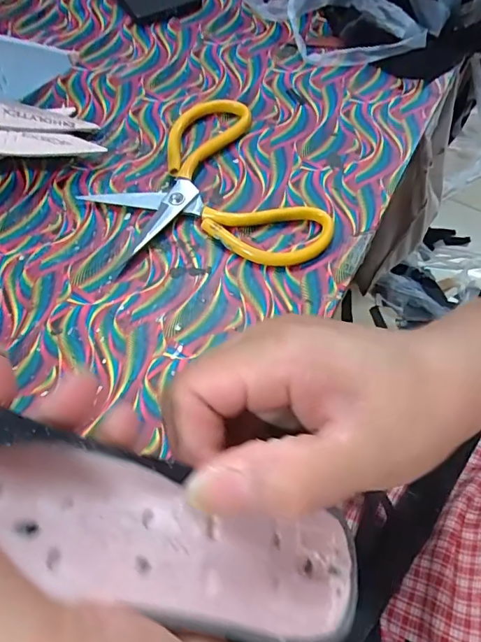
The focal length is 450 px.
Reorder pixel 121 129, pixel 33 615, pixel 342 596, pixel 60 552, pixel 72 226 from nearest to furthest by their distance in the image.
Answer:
1. pixel 33 615
2. pixel 60 552
3. pixel 342 596
4. pixel 72 226
5. pixel 121 129

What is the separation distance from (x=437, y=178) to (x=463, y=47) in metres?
0.149

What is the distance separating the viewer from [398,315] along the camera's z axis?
1096 millimetres

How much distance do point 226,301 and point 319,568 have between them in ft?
0.638

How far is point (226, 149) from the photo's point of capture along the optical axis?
393mm

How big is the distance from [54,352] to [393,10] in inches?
17.32

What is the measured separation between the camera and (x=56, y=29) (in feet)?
1.522

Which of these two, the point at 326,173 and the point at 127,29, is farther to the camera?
the point at 127,29

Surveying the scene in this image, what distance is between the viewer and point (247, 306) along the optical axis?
1.062 ft

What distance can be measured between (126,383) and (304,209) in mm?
188

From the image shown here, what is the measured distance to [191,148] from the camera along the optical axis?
39.9 cm

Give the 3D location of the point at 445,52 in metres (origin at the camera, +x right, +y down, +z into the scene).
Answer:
(0.202, -0.264, 0.448)

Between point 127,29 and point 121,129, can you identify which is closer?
point 121,129

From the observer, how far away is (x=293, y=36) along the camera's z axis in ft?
1.483

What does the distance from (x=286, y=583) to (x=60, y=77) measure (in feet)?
1.498

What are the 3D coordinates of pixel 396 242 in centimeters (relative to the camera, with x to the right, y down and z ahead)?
(20.1, -10.1, 58.7)

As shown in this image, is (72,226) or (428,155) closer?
(72,226)

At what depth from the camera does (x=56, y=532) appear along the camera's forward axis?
125mm

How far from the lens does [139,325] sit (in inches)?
12.43

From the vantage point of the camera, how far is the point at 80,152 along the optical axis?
1.193 feet

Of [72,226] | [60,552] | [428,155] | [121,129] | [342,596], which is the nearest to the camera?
[60,552]

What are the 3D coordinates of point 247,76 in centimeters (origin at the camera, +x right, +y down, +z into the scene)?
(0.7, -23.6, 43.9)

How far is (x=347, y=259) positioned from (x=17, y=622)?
301mm
